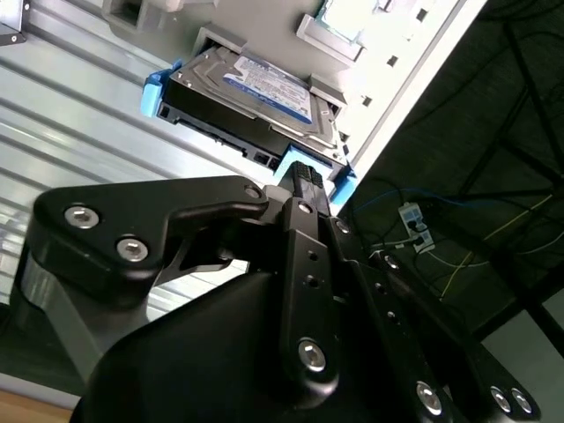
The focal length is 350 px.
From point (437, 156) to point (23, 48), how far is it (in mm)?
1184

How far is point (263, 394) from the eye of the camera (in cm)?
6.2

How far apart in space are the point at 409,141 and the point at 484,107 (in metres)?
0.249

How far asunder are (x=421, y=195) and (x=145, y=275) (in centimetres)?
133.2

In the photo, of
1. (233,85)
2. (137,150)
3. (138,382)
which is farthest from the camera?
(137,150)

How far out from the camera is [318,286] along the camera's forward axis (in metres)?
0.084

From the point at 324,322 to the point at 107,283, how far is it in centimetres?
4.4

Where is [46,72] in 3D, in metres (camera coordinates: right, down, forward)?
(-0.216, -0.126, 0.317)

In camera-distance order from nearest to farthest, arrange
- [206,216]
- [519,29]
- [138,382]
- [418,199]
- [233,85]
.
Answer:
1. [138,382]
2. [206,216]
3. [233,85]
4. [519,29]
5. [418,199]

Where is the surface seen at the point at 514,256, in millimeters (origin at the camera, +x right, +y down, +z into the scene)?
(939, 190, 1389)

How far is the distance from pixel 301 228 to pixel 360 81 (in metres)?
0.236

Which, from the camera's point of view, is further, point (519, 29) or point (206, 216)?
point (519, 29)

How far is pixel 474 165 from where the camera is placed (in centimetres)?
120.9

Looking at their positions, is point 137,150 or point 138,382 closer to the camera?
point 138,382

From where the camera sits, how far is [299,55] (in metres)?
0.295

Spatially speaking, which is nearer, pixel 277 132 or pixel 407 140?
pixel 277 132

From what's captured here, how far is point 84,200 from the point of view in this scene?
0.250ft

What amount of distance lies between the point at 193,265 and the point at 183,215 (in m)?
0.019

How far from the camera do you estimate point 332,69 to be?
30.0 cm

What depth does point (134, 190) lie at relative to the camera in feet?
0.285

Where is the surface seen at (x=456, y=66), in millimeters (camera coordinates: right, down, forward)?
(538, -438, 1055)

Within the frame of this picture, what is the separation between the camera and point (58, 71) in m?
0.316

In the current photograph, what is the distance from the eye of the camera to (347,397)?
0.223 ft
